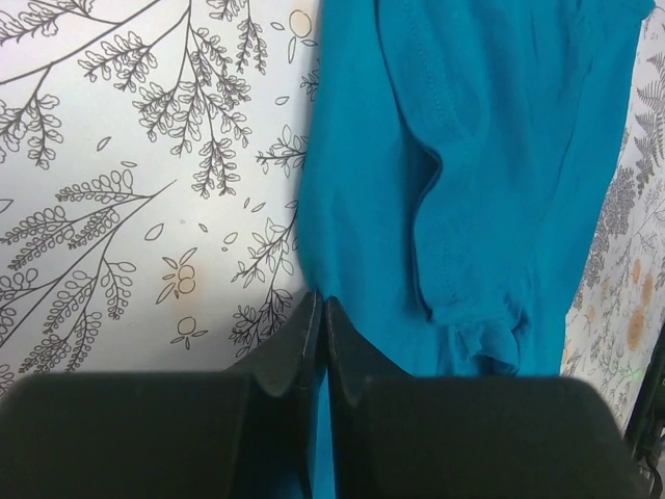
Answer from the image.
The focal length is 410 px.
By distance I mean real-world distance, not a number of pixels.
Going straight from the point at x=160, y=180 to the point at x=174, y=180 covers 0.4 centimetres.
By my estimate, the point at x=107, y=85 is 10.6 centimetres from the camera.
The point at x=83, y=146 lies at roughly 10.5 centimetres from the camera.
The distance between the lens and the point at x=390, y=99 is 15.8 centimetres.
